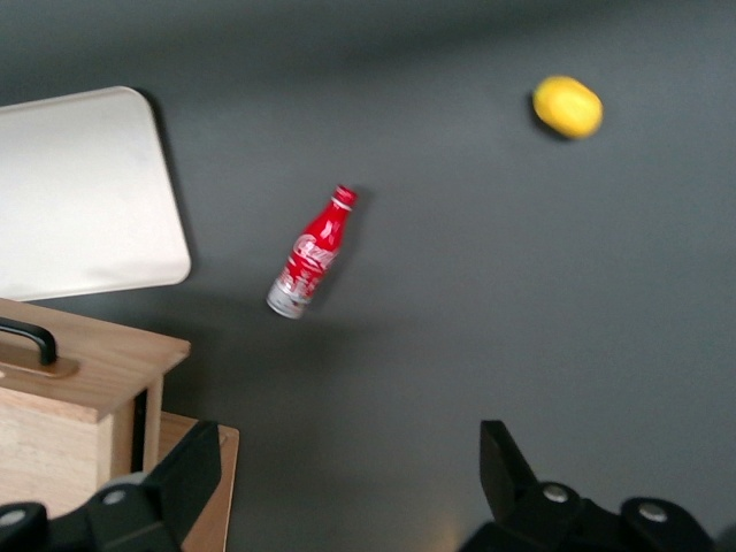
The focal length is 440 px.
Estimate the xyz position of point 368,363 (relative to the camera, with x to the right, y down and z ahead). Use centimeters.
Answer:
(-0.6, 12.2, 61.8)

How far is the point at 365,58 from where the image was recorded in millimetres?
534

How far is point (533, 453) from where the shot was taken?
2.089 ft

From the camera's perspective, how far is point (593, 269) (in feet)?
1.862

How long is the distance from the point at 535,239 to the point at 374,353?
10.28 inches

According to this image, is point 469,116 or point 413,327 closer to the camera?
point 469,116

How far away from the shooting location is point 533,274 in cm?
57.4

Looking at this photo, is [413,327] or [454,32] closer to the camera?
[454,32]

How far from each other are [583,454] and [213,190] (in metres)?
0.634

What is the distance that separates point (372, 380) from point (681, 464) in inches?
17.99

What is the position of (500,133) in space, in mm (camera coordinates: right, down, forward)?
(156, -174, 539)

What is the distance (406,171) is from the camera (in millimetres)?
557

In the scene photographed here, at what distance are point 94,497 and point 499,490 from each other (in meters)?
0.098

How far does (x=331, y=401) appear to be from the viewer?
0.637m

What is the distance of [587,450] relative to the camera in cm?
63.0

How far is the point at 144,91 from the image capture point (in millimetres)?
556

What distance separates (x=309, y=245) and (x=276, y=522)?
46.2 centimetres

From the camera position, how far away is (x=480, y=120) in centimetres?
53.8

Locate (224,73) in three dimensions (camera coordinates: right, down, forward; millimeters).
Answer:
(-184, -253, 546)

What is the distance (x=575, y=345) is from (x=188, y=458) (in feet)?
1.887
